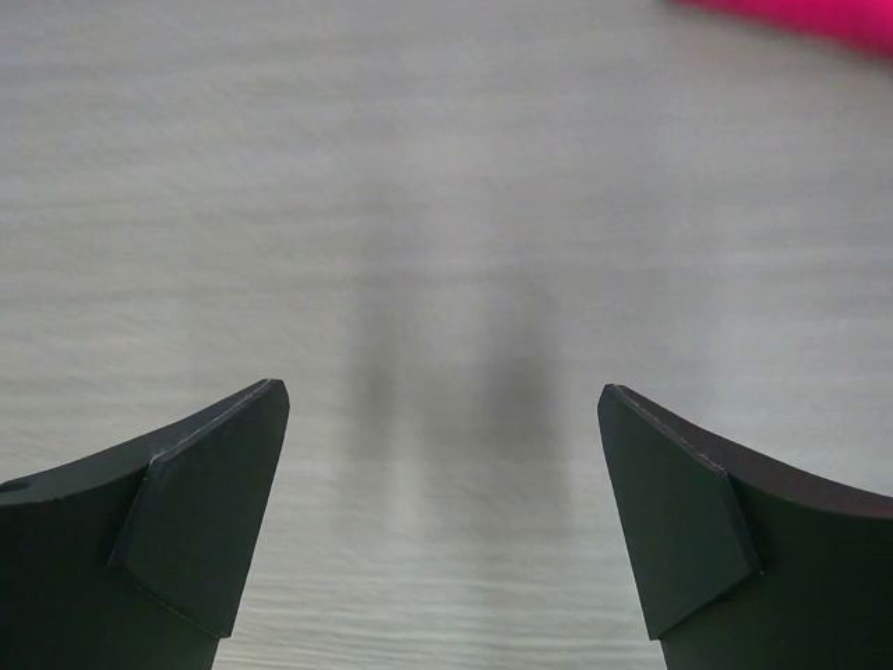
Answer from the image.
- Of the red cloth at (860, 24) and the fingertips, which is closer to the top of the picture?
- The red cloth at (860, 24)
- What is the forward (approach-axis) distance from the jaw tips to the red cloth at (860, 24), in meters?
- About 0.157m
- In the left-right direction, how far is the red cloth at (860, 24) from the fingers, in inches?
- 6.7in to the right
